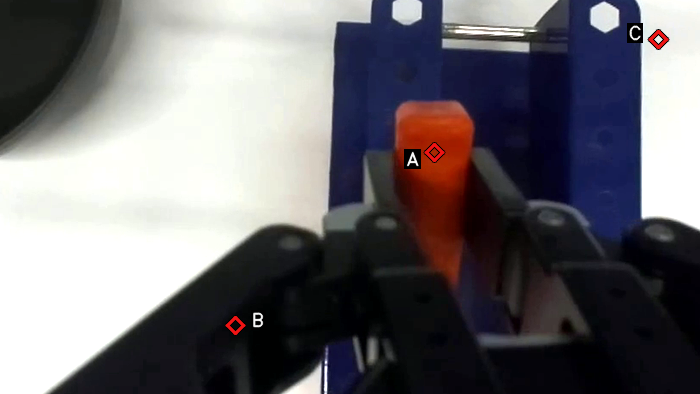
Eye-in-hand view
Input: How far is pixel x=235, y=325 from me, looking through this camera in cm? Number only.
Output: 9.9
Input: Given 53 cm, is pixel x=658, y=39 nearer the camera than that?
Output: yes
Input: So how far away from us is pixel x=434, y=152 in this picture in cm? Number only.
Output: 15.4
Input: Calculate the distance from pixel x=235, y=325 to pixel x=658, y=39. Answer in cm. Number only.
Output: 26.5
